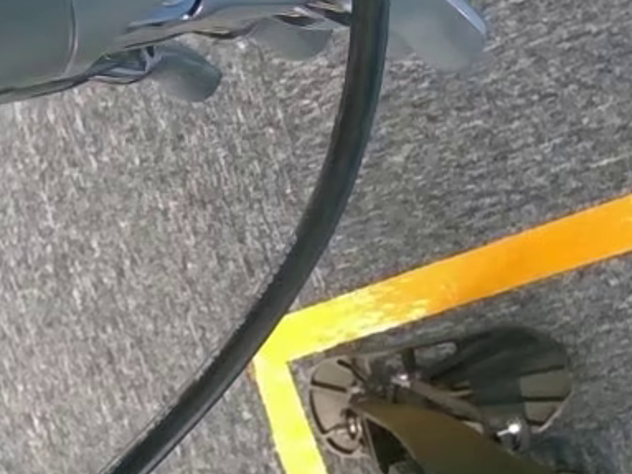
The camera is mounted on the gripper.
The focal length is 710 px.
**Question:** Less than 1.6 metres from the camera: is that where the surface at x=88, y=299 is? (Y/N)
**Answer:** Y.

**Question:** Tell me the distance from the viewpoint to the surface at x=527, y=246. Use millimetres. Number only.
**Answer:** 668

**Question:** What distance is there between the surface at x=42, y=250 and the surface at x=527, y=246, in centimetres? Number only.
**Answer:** 54.4

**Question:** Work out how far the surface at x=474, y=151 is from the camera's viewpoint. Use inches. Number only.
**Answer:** 26.4

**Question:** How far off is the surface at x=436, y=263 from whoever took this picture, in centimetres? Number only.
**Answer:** 69.4

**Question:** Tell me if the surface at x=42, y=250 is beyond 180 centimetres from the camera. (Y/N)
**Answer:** N.

